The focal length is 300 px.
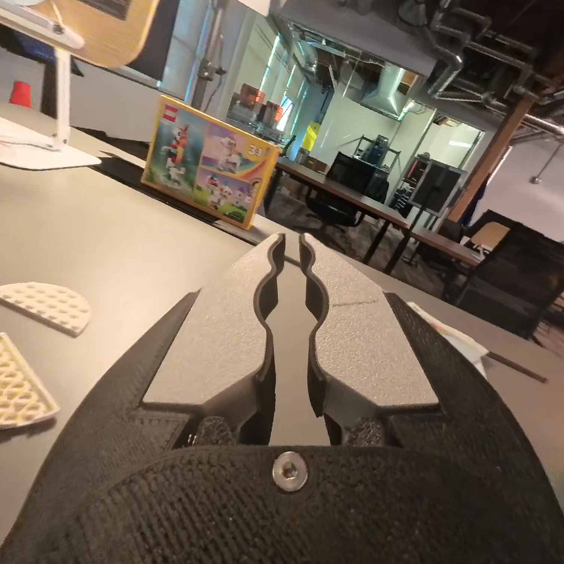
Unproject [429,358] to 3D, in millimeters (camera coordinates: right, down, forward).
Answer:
(36, 18, 74)

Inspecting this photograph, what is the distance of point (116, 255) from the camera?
0.969ft

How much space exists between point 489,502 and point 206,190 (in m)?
0.50

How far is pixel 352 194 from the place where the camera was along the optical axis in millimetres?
2329

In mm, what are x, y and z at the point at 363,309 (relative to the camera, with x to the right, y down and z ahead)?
(24, 8, 89)

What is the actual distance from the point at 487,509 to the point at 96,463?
66 mm

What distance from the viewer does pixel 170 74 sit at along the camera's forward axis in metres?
4.10

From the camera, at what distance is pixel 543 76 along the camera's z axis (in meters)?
3.62

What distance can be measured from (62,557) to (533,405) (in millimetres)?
472

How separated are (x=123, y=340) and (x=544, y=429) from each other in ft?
1.39

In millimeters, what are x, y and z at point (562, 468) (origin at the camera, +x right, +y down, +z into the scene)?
(257, 169, 278)

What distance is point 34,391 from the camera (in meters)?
0.16

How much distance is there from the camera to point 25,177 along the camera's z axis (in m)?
0.36

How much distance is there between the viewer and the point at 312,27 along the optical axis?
4.16 meters

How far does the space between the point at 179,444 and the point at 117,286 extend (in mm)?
231

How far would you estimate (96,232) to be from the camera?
0.32 m

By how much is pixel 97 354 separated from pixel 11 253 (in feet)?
0.42

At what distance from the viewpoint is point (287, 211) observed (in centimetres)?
416.5
